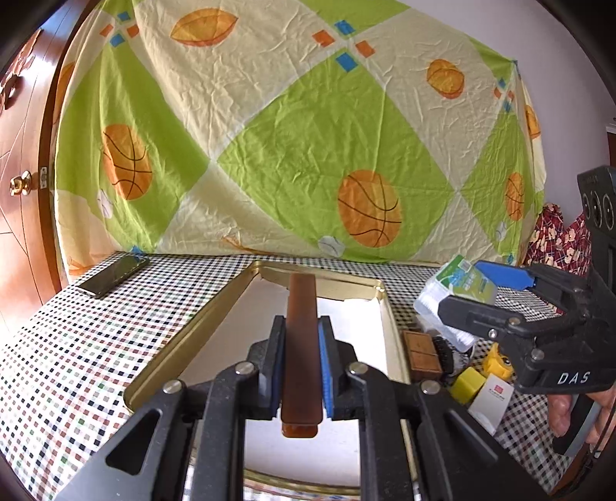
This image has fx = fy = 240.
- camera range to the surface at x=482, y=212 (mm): 499
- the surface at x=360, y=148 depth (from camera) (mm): 406
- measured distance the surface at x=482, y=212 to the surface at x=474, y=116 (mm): 269
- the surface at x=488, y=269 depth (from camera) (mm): 151
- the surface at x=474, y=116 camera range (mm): 399
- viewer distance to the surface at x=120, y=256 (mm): 409
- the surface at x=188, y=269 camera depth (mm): 406
